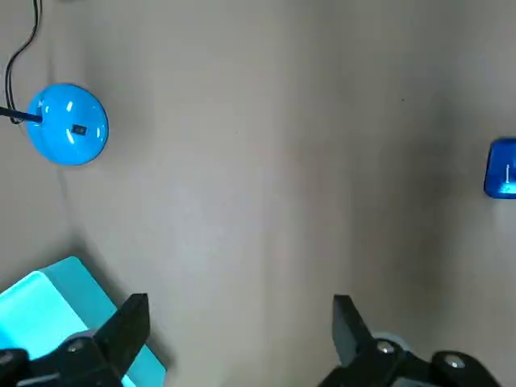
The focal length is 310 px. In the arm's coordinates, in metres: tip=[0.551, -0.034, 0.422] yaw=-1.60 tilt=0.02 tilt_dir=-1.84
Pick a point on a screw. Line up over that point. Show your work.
Screw: pixel (454, 360)
Spot straight below the gripper: (253, 195)
Gap right in the image: about 0.064 m
Gap up in the image: about 0.012 m (as if seen from straight overhead; perspective puts the point's pixel below the landing spot)
Image right, in the arm's axes = (cos(yaw), sin(yaw)) = (cos(-1.60), sin(-1.60)) = (-0.029, -1.000)
Image up, in the arm's axes = (-sin(yaw), cos(yaw)) = (1.000, -0.029)
Move = gap right * image right + gap up * image up = 0.064 * (-0.029, -1.000) + 0.012 * (1.000, -0.029) = (0.010, -0.064) m
New position = tip + move = (0.551, -0.034) + (0.010, -0.064) = (0.561, -0.098) m
Length of the move = sqrt(0.010^2 + (-0.064)^2) = 0.065 m
Already lined up (within 0.02 m)? 0.065 >= 0.02, so no
